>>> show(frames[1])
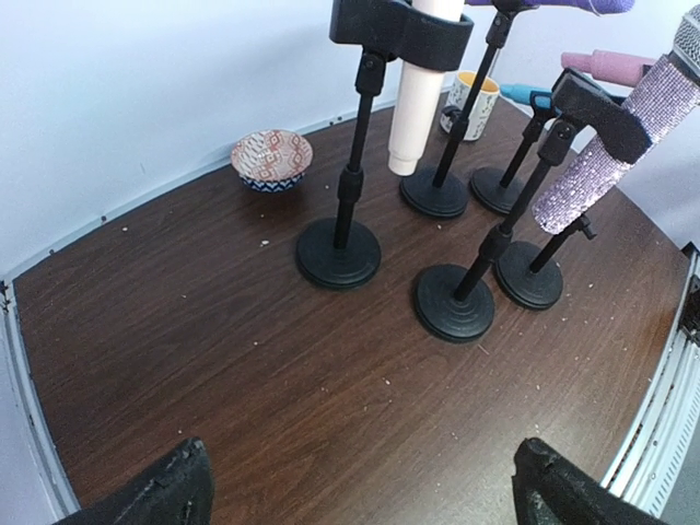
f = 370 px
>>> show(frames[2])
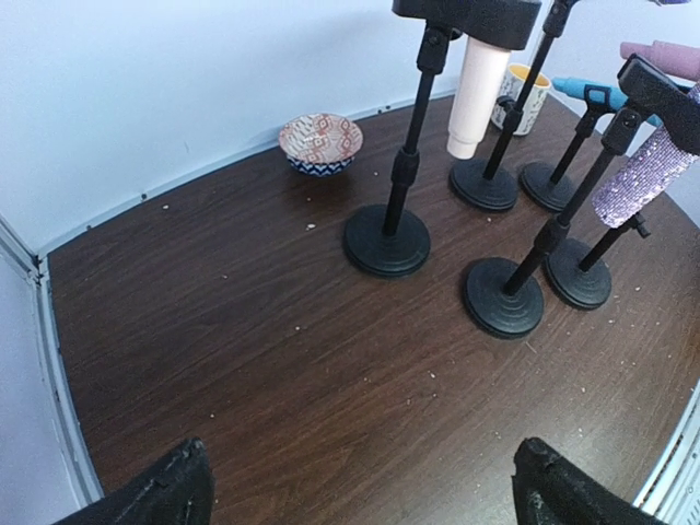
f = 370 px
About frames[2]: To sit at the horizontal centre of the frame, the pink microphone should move left.
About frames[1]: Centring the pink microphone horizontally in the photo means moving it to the left.
